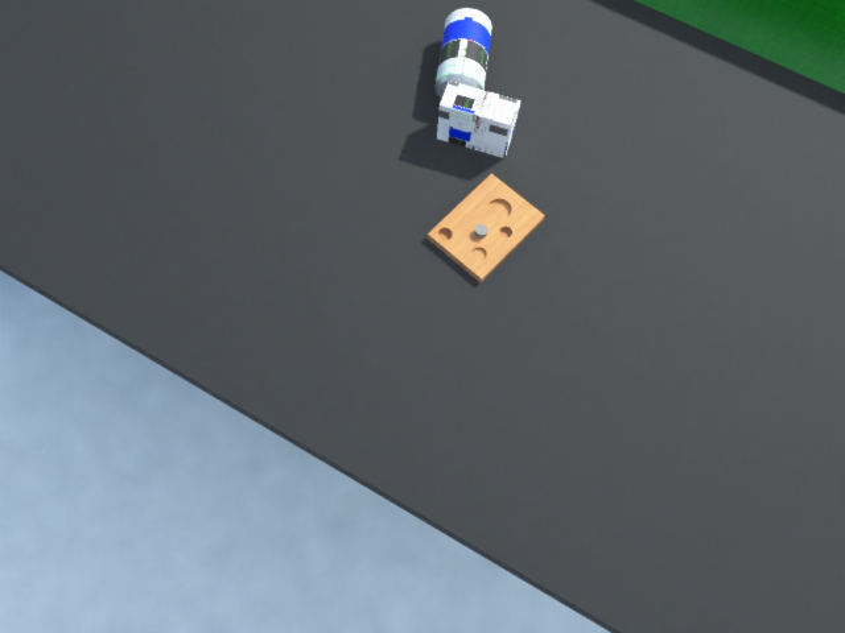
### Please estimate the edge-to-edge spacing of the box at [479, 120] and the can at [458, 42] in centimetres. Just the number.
1.5

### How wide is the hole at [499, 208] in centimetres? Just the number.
3.1

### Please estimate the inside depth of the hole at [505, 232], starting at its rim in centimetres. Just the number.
0.8

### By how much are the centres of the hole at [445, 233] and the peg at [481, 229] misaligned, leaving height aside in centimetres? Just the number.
4.6

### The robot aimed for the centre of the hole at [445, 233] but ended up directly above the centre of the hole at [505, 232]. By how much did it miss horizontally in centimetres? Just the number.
7.8

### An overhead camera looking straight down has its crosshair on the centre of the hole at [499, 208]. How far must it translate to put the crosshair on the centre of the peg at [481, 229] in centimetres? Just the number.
4.4

